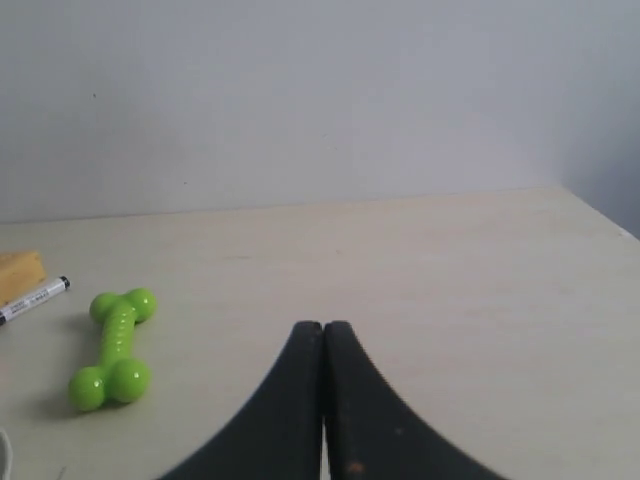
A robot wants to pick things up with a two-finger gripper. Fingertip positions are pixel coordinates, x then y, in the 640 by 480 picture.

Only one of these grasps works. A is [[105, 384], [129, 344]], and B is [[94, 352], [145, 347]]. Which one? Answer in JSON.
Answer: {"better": "B", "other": "too_narrow"}

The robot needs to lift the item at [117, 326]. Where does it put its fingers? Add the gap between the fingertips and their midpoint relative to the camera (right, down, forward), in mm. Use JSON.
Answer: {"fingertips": [[90, 357], [147, 346]], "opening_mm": 45, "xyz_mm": [-168, 111, 421]}

